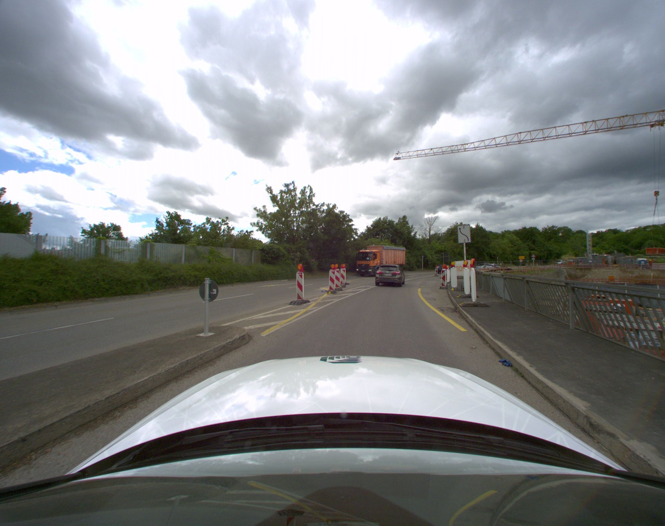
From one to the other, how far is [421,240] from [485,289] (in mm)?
41352

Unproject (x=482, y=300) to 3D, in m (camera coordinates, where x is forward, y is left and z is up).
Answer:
(8.78, -5.12, -1.37)

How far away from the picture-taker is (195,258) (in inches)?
648

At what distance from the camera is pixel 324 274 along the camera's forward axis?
29662 mm

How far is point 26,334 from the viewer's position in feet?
17.2

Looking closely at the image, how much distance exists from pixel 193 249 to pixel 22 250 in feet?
23.7

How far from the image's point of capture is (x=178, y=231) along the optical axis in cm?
2318

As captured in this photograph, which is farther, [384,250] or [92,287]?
[384,250]

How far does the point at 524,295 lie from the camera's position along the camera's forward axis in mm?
7752

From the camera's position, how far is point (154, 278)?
12.5 m

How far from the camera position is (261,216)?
28.3 m

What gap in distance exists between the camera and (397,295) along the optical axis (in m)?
11.5

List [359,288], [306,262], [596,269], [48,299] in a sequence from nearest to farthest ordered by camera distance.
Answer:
[48,299]
[359,288]
[306,262]
[596,269]

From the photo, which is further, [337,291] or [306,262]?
[306,262]

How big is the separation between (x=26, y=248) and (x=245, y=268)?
10081 mm

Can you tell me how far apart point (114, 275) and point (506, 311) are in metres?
15.1

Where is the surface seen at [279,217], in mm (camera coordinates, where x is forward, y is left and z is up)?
(25351, 5890, 4397)

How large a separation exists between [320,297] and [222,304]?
12.3 ft

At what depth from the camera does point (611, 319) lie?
14.2 feet

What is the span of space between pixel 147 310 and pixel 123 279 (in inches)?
191

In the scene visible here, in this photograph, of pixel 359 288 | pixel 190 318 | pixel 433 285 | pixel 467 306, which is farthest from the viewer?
pixel 433 285

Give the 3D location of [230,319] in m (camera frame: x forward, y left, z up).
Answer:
(6.51, 2.81, -1.49)

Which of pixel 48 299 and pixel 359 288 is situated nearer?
pixel 48 299
